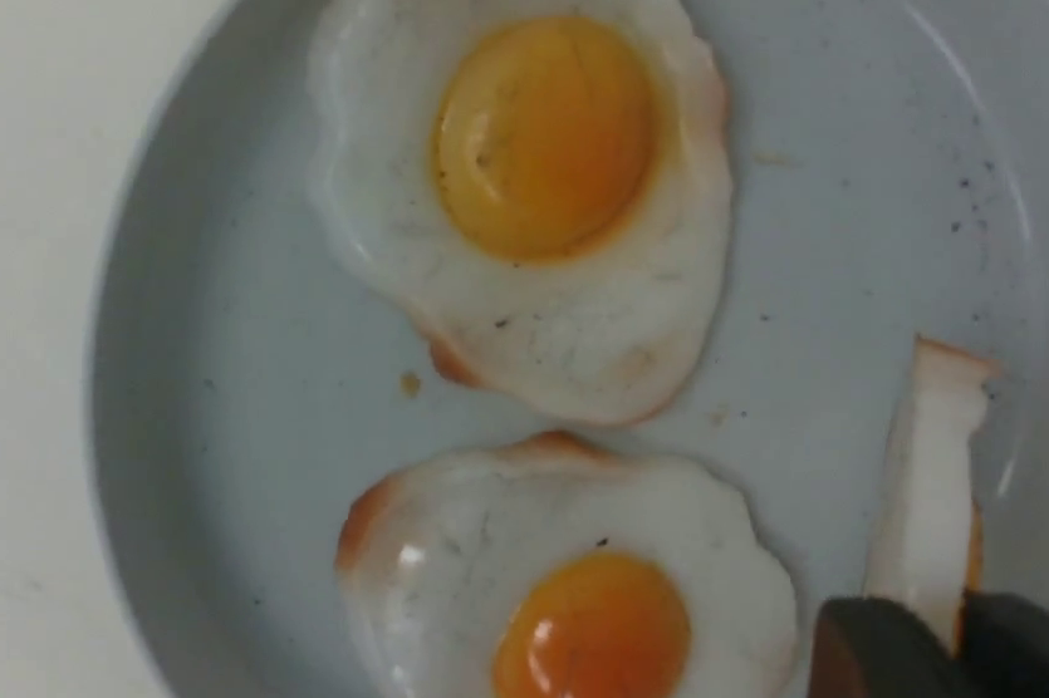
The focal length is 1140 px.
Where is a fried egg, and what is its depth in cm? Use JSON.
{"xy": [568, 594], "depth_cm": 20.2}
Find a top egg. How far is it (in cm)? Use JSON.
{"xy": [524, 183], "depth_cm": 18.2}
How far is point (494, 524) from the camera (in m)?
0.20
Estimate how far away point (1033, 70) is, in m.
0.20
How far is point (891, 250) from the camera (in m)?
0.21
